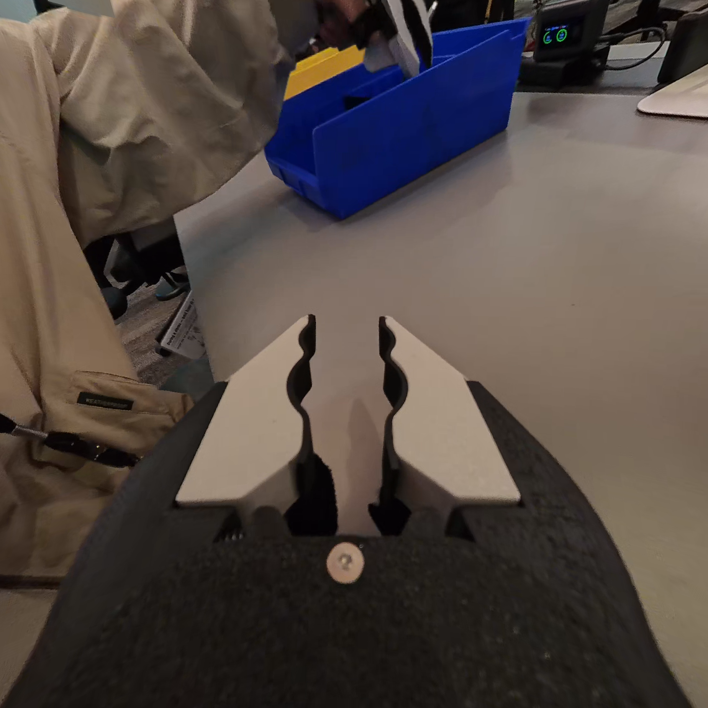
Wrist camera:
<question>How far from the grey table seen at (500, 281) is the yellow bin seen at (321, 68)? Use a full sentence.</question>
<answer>Between the yellow bin seen at (321, 68) and the grey table seen at (500, 281), the distance is 83.0 cm.</answer>
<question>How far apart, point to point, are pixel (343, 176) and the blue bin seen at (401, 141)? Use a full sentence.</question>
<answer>The direct distance between pixel (343, 176) and the blue bin seen at (401, 141) works out to 7.9 cm.</answer>
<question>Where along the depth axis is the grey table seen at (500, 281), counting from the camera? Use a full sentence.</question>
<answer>The grey table seen at (500, 281) has a depth from the camera of 24.5 cm.</answer>
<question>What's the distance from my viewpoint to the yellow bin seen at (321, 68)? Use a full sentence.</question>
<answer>The yellow bin seen at (321, 68) appears at a camera distance of 73.9 cm.</answer>
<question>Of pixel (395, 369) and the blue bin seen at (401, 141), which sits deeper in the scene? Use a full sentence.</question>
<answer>For pixel (395, 369) versus the blue bin seen at (401, 141), the deeper object is the blue bin seen at (401, 141).</answer>
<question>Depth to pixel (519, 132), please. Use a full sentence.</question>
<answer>Pixel (519, 132) has a depth from the camera of 39.8 cm.</answer>
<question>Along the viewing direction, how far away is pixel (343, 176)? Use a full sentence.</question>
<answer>The range from the camera to pixel (343, 176) is 34.0 cm.</answer>
